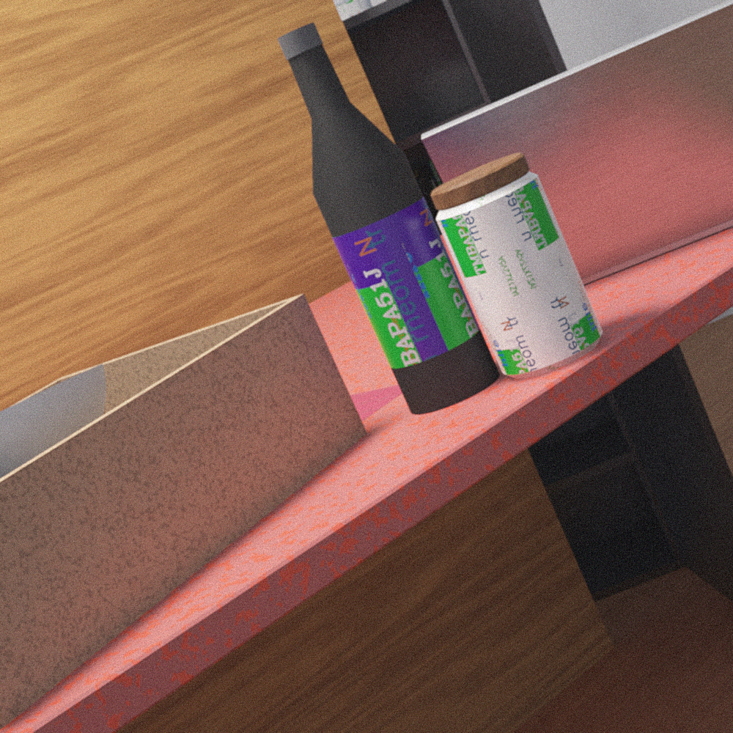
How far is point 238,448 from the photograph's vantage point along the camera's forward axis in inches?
38.77

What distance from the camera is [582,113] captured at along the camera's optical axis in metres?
1.189

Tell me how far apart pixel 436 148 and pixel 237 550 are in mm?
439

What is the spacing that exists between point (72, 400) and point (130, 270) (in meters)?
0.920

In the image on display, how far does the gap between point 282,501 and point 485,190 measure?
26.5 centimetres

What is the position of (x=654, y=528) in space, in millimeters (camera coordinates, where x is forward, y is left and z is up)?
(2645, -542, -305)

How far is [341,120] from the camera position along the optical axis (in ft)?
3.411

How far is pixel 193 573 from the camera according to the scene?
3.040 ft

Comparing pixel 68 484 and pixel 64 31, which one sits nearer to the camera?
pixel 68 484

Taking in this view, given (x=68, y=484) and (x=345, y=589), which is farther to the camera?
(x=345, y=589)

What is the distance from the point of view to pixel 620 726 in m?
2.034

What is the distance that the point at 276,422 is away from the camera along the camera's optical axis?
3.348 ft

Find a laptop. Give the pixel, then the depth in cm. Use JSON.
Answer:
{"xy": [620, 144], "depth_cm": 120.4}

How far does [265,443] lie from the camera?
100.7cm

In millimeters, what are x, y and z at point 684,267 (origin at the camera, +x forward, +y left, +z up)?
(1174, -265, 82)

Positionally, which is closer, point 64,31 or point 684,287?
point 684,287

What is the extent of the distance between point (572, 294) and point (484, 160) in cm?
23.1

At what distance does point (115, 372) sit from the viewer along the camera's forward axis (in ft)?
3.965
